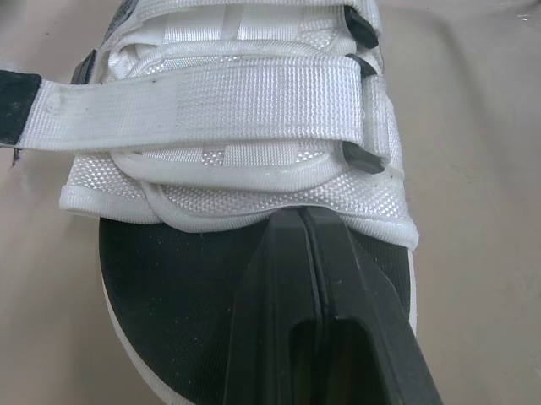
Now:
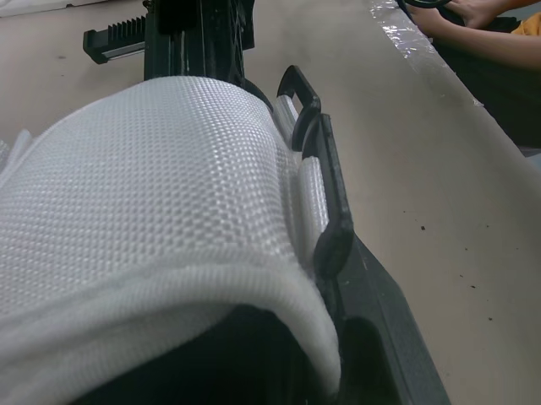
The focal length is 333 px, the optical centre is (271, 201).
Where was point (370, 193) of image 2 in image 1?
[498, 137]
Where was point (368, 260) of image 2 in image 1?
on the gripper
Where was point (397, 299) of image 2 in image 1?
on the gripper
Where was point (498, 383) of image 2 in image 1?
out of view
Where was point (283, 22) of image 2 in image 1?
out of view
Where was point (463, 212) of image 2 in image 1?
out of view
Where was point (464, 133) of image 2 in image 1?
out of view
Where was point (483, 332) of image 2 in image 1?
out of view
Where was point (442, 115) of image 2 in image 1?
out of view
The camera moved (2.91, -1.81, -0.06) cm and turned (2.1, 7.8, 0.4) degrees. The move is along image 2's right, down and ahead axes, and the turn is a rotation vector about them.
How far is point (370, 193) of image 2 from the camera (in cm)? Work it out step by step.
Same point in image 1: (498, 137)
Lens distortion: small
With the camera's turn undone = (498, 137) rotated by (-2.1, -7.8, -0.4) degrees = (435, 153)
Disparity in x = 435 − 370 = 65 px
Pixels from centre = 435 − 271 = 164 px
Depth = (focal length × move right − pixels from centre × move ahead) / disparity = (333 × 2.91 − 164 × (-0.06)) / 65 = (969.03 − (-9.84)) / 65 = 978.87 / 65 = 15.1 cm
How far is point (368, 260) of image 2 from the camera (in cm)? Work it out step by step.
Same point in image 1: it moves with the camera, so can't triangulate
Depth ≈ 6.5 cm
